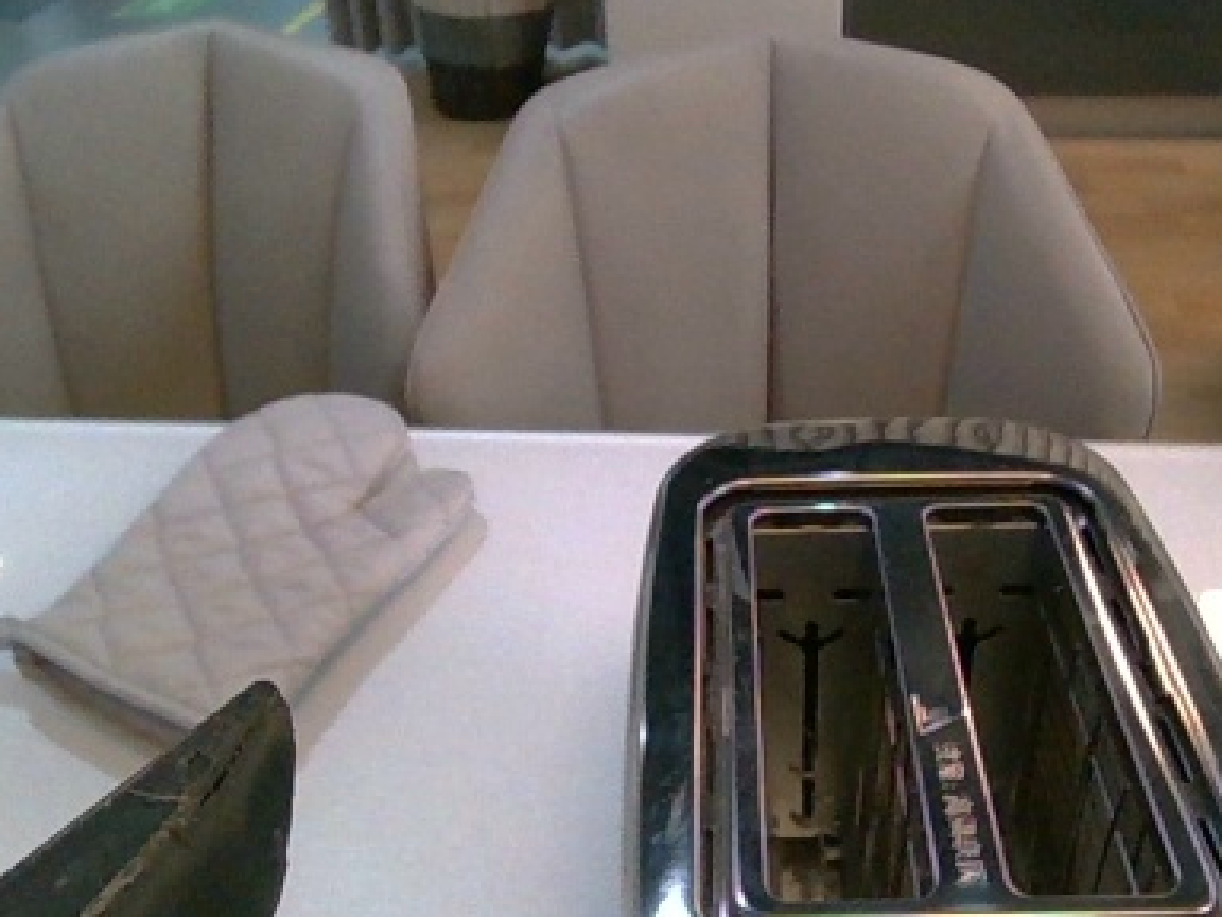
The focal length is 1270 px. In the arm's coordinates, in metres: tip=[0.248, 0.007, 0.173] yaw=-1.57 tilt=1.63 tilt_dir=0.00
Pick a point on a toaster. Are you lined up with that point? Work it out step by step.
Toaster: pixel (962, 791)
Going straight down, the gripper lands: below the image
Offset right in the image ≈ 0.050 m
Offset up in the image ≈ 0.159 m
Image right, in the arm's axes = (cos(yaw), sin(yaw)) = (cos(-1.57), sin(-1.57)) = (0.001, -1.000)
Image up, in the arm's axes = (-sin(yaw), cos(yaw)) = (1.000, 0.001)
Move = offset right × image right + offset up × image up = 0.050 × (0.001, -1.000) + 0.159 × (1.000, 0.001) = (0.159, -0.050) m
Target = tip + move = (0.248, 0.007) + (0.159, -0.050) = (0.407, -0.043) m
Distance to move = √(0.159² + (-0.050)²) = 0.167 m
Lined up (within 0.02 m)? 0.167 ≥ 0.02, so no
